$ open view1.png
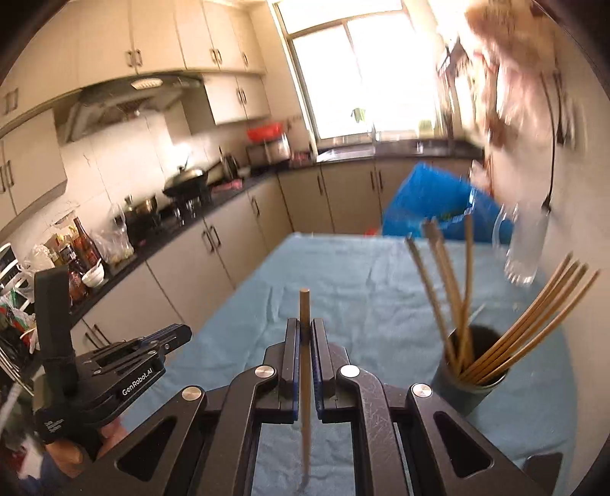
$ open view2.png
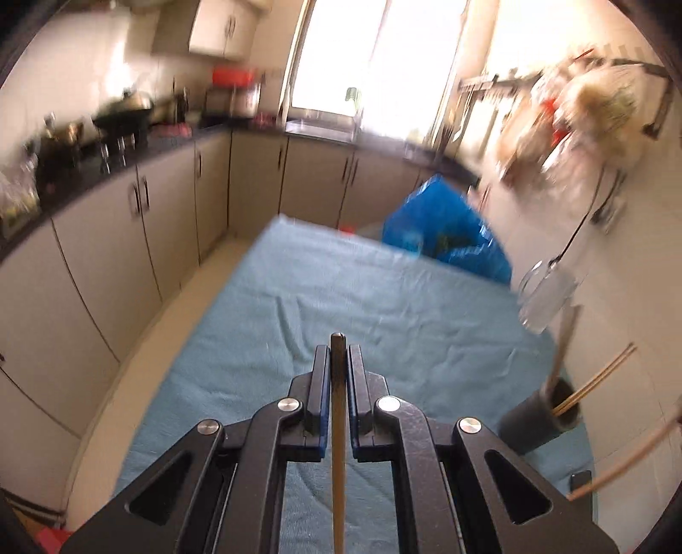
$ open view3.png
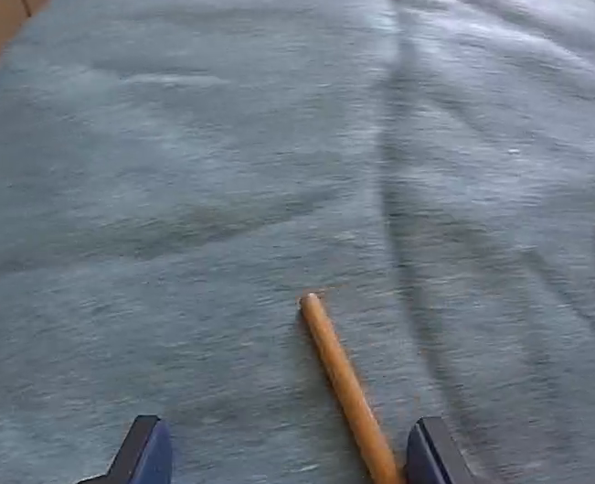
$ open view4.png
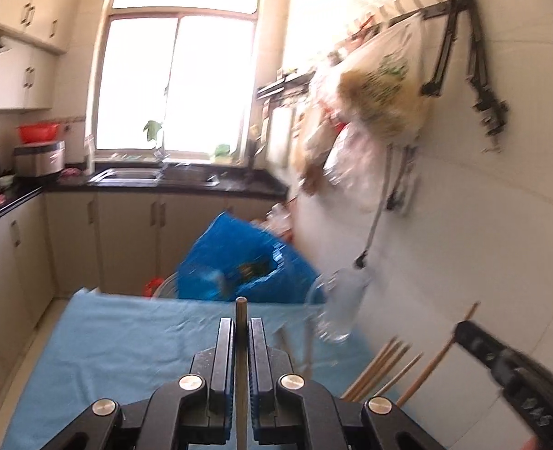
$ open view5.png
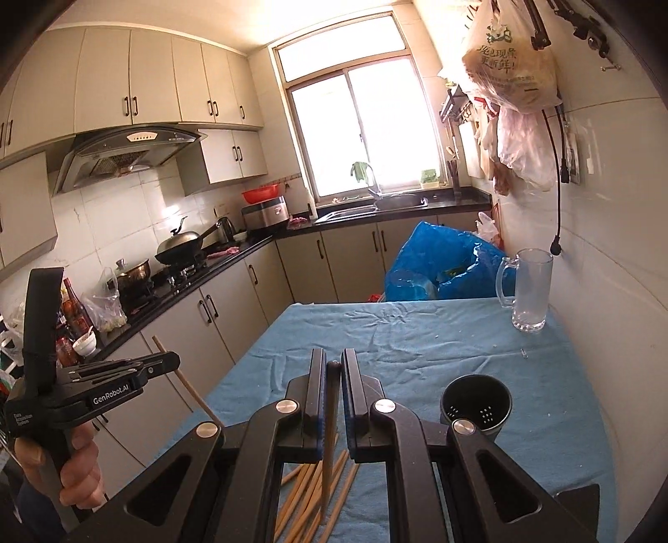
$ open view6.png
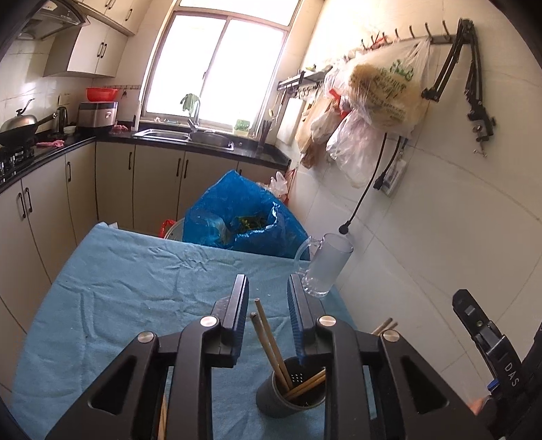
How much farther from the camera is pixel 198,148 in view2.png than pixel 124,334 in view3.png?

33.9 inches

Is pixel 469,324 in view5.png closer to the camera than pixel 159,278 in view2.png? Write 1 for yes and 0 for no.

1

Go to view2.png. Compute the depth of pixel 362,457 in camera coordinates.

2.6 inches

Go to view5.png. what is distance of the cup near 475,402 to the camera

9.7 inches

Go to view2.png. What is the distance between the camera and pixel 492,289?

21.9 inches

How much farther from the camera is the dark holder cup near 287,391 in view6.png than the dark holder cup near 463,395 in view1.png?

2.4 inches

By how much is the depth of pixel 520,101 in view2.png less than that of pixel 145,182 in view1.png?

19.6 inches

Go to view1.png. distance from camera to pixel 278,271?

22.5 inches

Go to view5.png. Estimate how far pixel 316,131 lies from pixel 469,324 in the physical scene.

82.0 inches

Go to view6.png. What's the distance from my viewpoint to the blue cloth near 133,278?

14.4 inches

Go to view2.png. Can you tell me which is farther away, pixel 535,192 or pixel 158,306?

pixel 158,306

